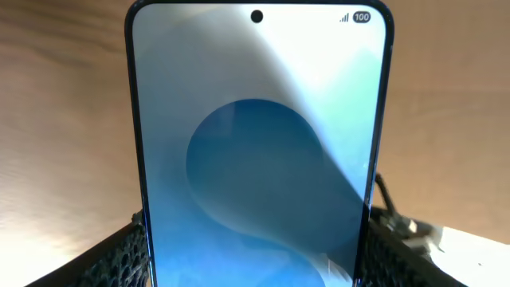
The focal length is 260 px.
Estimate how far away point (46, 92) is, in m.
0.216
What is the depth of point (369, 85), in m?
0.077
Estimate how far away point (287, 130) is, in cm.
8.1
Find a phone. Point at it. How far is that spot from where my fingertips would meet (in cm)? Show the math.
Where the fingertips would meet: at (254, 235), depth ≈ 9.5 cm
Phone: at (259, 75), depth ≈ 7.7 cm
Forward = object depth - fingertip depth = 7.7 - 9.5 = -1.8 cm
Right of the fingertips ≈ 0.2 cm
Down from the fingertips ≈ -5.4 cm
Total distance = sqrt(forward^2 + right^2 + down^2) = sqrt((-1.8)^2 + 0.2^2 + (-5.4)^2) = 5.7 cm
